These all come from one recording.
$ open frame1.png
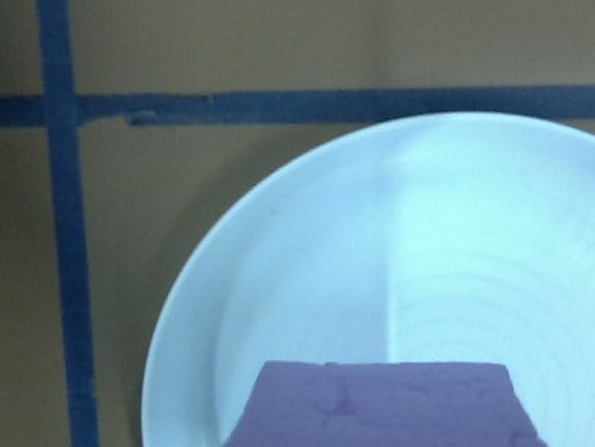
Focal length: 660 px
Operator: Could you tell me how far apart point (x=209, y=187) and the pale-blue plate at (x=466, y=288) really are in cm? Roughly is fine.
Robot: roughly 9 centimeters
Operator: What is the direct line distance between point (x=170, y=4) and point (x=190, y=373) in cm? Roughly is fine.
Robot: roughly 12 centimeters
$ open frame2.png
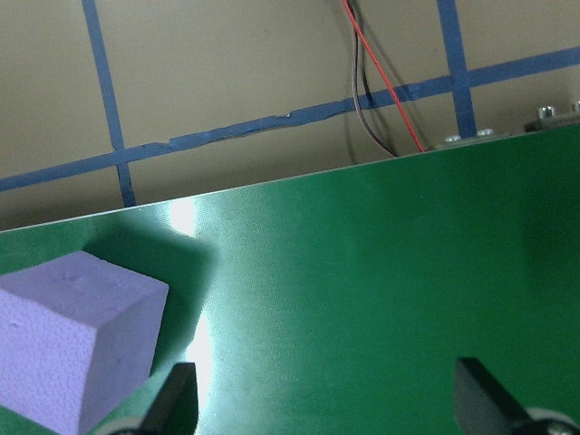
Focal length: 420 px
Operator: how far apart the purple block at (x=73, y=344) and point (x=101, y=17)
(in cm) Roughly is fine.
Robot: roughly 23 centimeters
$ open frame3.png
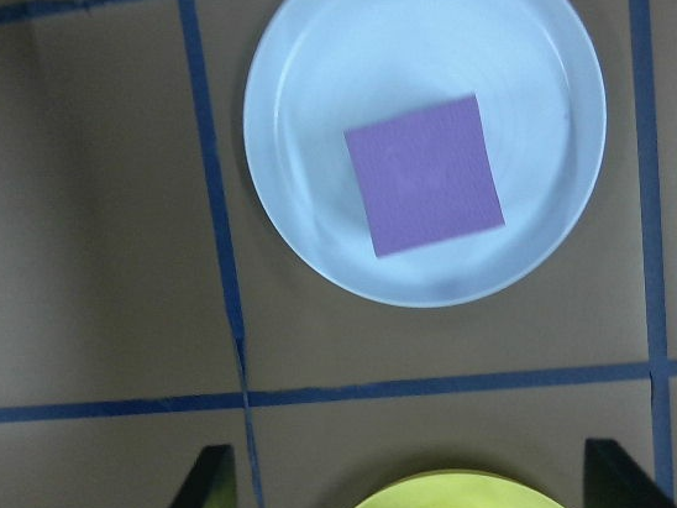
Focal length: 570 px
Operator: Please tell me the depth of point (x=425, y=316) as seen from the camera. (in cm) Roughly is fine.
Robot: roughly 33 centimeters
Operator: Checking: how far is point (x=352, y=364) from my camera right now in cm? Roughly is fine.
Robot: roughly 34 centimeters
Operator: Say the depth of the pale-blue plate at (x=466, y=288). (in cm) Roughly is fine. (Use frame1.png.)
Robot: roughly 21 centimeters
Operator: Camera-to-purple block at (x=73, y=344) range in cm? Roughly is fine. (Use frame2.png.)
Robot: roughly 19 centimeters
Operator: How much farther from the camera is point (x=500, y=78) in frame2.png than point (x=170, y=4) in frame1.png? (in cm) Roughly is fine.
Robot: 4 centimeters
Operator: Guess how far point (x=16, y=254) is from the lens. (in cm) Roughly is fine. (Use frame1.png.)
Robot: roughly 22 centimeters
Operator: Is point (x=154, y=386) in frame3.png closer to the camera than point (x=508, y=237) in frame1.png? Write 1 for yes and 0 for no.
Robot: 0
